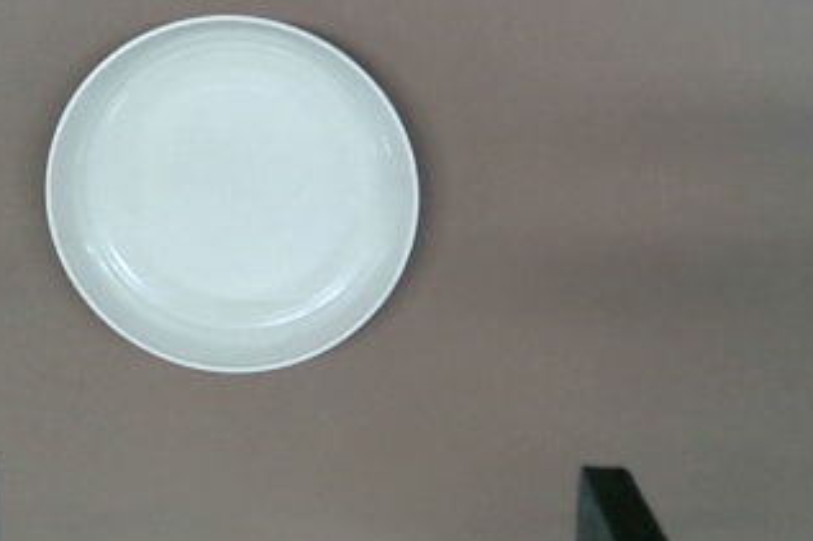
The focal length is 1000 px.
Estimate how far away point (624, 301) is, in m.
0.57
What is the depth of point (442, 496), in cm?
59.9
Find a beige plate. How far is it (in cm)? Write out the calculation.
Position in the image: (234, 193)
Endpoints: (44, 194), (419, 194)
Span in pixels = 419 - 44 = 375 px
Real span ≈ 20.1 cm
Depth = focal length × real span / span in pixels = 1000 × 20.1 / 375 = 53.6 cm
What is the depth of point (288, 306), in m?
0.57
